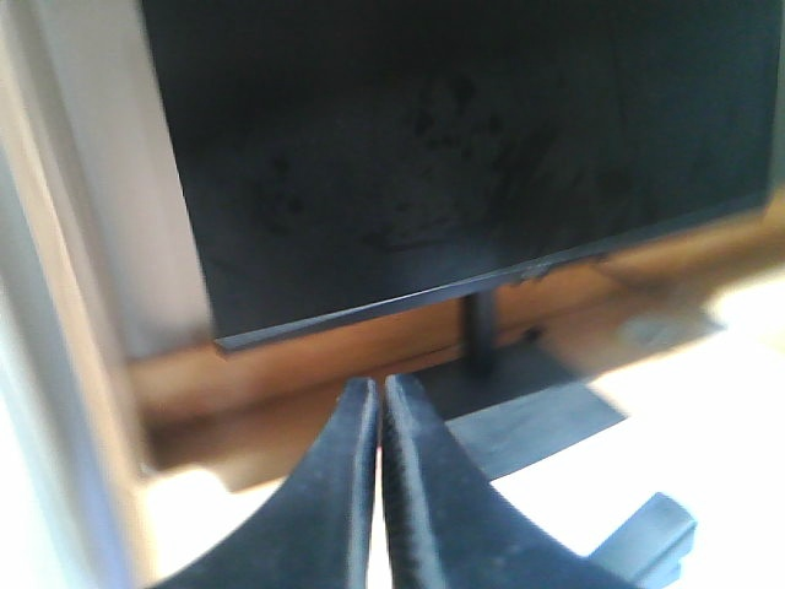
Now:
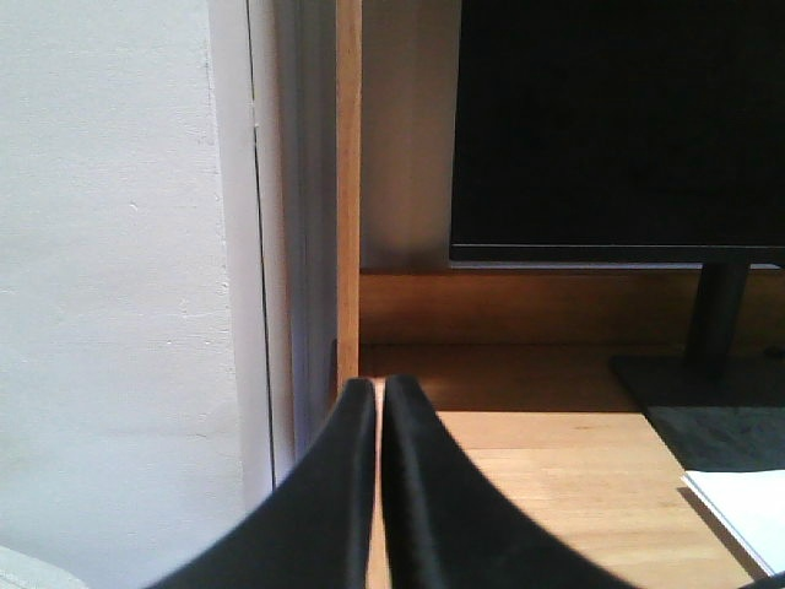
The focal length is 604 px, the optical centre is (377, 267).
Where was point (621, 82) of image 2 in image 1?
[341, 159]
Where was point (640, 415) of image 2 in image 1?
hidden
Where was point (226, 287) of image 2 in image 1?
out of view
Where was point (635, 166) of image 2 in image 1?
[373, 229]
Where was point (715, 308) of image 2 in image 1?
[476, 315]
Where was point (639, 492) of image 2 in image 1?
hidden
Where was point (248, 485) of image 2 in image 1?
out of view
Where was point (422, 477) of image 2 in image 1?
on the gripper
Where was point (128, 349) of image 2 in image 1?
out of view
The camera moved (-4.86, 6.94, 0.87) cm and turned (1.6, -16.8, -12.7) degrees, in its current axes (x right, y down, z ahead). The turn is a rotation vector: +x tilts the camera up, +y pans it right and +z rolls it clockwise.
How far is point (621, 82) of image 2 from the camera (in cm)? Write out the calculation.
Match in image 1: (341, 159)
Lens distortion: small
Without the rotation = (341, 159) rotated by (-1.6, 16.8, 12.7) degrees = (543, 188)
Shift in y = 188 - 82 = 106 px
Pixels from centre = 188 - 267 = -79 px
Depth = (focal length · move down - pixels from centre · move ahead) / shift = (604 · 6.94 - (-79) · 0.87) / 106 = (4191.76 - (-68.73)) / 106 = 4260.49 / 106 = 40.2 cm
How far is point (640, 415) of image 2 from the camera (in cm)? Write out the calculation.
Match in image 1: hidden, so can't triangulate
Depth ≈ 50.2 cm
